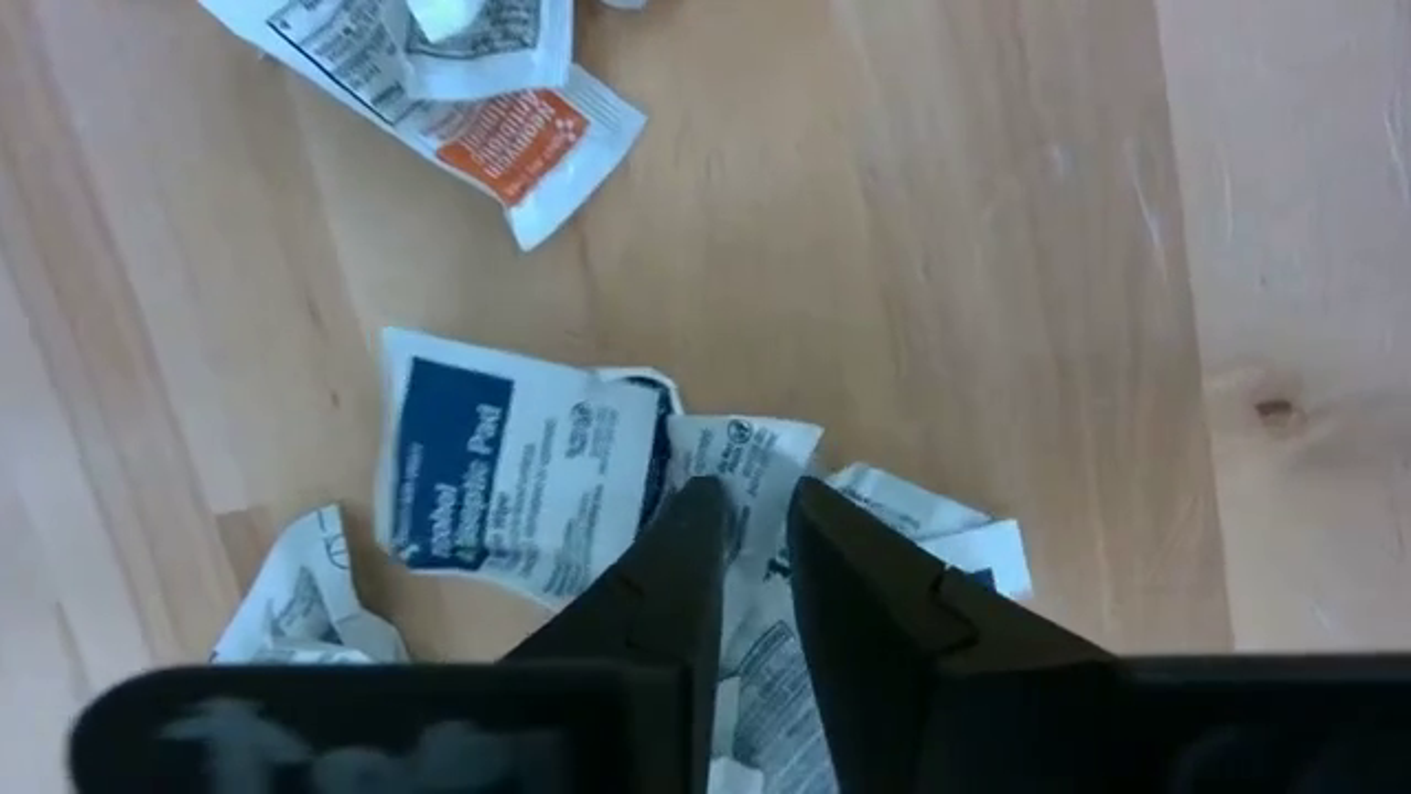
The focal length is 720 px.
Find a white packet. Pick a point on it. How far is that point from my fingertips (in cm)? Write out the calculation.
Where the fingertips would meet: pixel (772, 511), depth ≈ 10.9 cm
White packet: pixel (516, 437), depth ≈ 11.9 cm
Forward = object depth − fingertip depth = 11.9 − 10.9 = 1.0 cm
Right of the fingertips ≈ -4.1 cm
Down from the fingertips ≈ -1.0 cm
Distance = √(forward² + right² + down²) = √(1.0² + (-4.1)² + (-1.0)²) = 4.3 cm
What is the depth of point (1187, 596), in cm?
11.2
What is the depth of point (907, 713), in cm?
6.4
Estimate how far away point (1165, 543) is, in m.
0.111
